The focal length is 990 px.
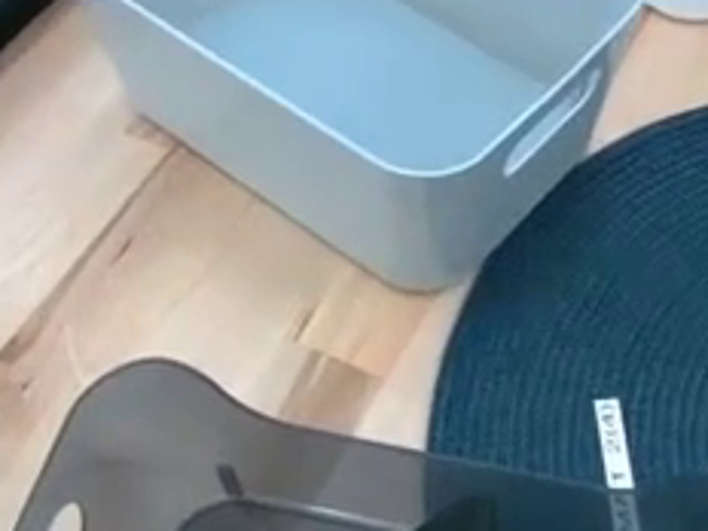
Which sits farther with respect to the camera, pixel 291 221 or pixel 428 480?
pixel 291 221

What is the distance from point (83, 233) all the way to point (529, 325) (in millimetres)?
179

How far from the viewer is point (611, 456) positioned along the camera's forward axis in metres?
0.34

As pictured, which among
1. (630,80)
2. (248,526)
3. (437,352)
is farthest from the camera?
(630,80)

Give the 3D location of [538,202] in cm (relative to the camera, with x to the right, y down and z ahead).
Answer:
(7.8, -2.6, 41.1)

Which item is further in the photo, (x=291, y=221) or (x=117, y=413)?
(x=291, y=221)

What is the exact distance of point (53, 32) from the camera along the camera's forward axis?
0.48 meters

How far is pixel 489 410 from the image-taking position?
14.07 inches

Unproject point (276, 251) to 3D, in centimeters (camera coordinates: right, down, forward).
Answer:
(-2.9, -0.5, 40.6)

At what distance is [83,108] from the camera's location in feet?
1.50

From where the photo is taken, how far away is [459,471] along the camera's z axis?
345 millimetres

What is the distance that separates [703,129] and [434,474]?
0.667 ft

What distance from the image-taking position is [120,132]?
44.7 centimetres

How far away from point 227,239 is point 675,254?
0.18 m

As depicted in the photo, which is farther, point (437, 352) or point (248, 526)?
point (437, 352)

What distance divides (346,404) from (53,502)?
10.3cm

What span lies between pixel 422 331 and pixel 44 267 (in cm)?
14.8

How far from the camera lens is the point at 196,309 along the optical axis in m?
0.39

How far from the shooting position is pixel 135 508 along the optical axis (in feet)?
1.14

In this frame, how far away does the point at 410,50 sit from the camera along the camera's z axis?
46.2cm

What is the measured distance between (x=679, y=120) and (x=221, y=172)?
19.9cm

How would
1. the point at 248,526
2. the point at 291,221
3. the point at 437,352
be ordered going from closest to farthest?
the point at 248,526, the point at 437,352, the point at 291,221

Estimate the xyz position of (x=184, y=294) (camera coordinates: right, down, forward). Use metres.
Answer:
(-0.062, 0.012, 0.397)
